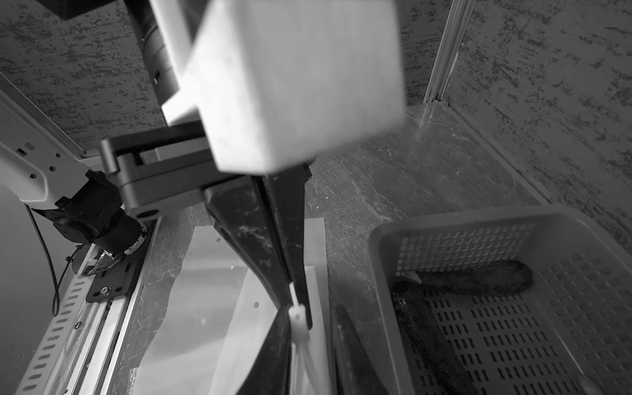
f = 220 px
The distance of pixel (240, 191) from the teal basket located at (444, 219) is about twenty-seven centimetres.
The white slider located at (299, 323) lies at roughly ten centimetres from the camera.
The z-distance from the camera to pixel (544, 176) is forty-one centimetres.
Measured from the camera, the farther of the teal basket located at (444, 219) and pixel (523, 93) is pixel (523, 93).
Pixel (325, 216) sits forty-two centimetres from the camera.
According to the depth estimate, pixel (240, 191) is nine centimetres from the camera.
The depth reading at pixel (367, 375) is six centimetres.
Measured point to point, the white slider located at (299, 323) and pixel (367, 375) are four centimetres apart.
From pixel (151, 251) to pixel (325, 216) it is thirty-three centimetres.
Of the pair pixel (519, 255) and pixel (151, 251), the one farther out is pixel (151, 251).
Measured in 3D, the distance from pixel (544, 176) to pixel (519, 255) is twenty-one centimetres.
